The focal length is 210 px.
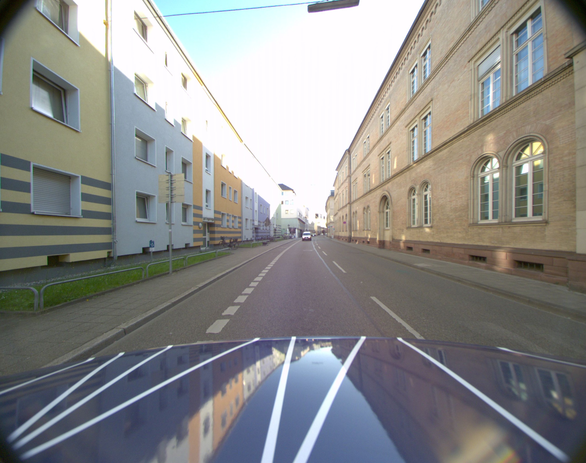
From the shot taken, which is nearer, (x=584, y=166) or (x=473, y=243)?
(x=584, y=166)

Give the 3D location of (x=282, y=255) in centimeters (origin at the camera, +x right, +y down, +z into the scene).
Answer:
(-80, 154, 1471)

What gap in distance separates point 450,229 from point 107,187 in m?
14.8

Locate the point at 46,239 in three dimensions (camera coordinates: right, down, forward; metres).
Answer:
(-6.95, 0.17, 5.77)

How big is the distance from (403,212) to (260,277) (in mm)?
11824

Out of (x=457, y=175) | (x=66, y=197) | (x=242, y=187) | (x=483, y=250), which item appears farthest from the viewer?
(x=242, y=187)

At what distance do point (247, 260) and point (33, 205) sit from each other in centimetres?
811

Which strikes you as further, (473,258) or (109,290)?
(473,258)

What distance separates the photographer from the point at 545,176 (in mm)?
5990

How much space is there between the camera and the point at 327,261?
11.3 m

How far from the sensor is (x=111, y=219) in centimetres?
768

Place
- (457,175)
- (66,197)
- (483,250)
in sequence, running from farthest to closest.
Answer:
1. (457,175)
2. (483,250)
3. (66,197)

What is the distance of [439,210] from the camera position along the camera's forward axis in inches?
423

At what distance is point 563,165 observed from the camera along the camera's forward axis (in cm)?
559

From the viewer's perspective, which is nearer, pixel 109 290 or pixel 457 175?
pixel 109 290

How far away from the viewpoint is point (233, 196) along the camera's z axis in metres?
21.3

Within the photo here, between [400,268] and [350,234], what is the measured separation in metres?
21.4

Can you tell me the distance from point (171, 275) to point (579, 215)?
1174cm

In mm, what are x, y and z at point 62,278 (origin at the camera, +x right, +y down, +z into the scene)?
(-7104, 1364, 6314)

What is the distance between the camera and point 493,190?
313 inches

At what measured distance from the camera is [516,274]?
675 cm

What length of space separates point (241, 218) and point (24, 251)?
18.9 metres

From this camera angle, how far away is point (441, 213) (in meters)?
10.6
